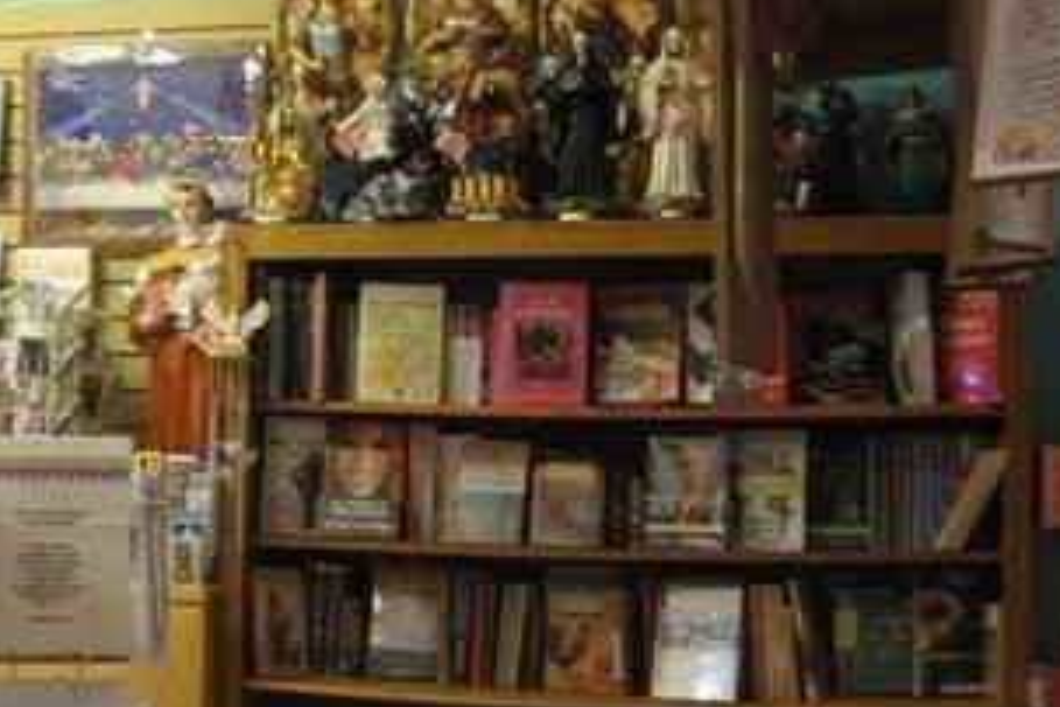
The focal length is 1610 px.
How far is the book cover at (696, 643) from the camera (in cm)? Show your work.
Edges: (694, 582), (694, 702)
Real size ≈ 27.2 cm
Size in the image = 702 − 582 = 120 px
Depth = focal length × real size / size in the image = 1610 × 27.2 / 120 = 364.9 cm
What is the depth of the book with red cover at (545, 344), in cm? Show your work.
Edges: (539, 280), (539, 409)
Real size ≈ 29.6 cm
Size in the image = 409 − 280 = 129 px
Depth = focal length × real size / size in the image = 1610 × 29.6 / 129 = 369.4 cm
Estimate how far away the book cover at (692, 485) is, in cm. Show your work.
Edges: (686, 435), (686, 549)
Real size ≈ 25.8 cm
Size in the image = 549 − 435 = 114 px
Depth = focal length × real size / size in the image = 1610 × 25.8 / 114 = 364.4 cm
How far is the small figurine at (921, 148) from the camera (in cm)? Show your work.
Edges: (918, 85), (917, 213)
Real size ≈ 27.8 cm
Size in the image = √((918 − 917)² + (213 − 85)²) = 128 px
Depth = focal length × real size / size in the image = 1610 × 27.8 / 128 = 349.7 cm
